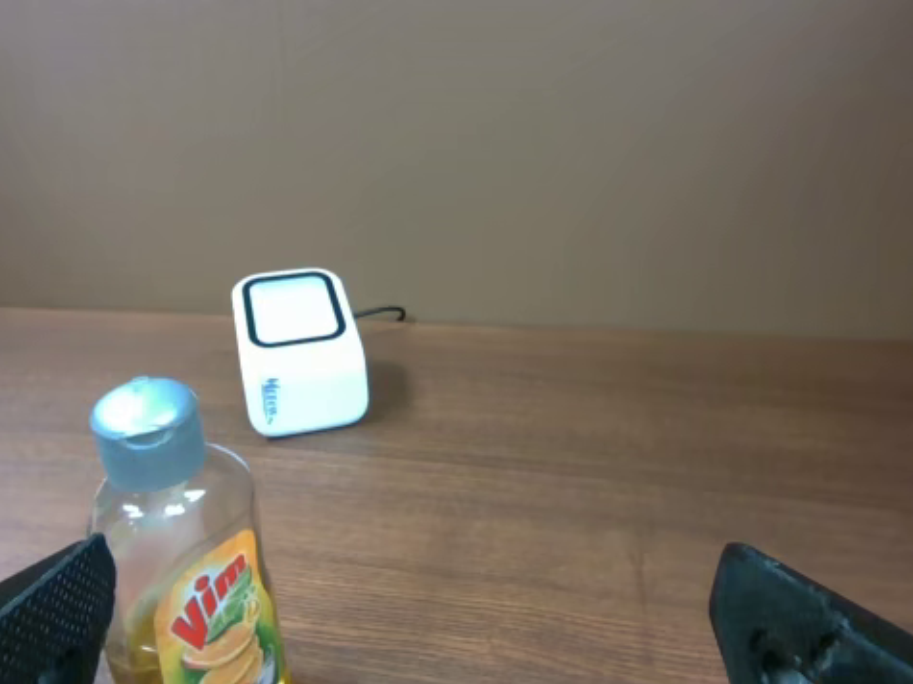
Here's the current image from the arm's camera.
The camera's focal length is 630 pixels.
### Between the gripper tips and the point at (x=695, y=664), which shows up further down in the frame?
the point at (x=695, y=664)

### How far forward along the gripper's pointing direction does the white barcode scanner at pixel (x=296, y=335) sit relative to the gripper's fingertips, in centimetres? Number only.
35.3

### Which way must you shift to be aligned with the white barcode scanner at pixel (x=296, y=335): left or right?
left

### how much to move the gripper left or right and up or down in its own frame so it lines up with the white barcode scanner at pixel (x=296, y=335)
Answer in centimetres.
left 8.8, then down 11.5

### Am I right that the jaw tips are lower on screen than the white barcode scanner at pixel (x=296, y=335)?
yes

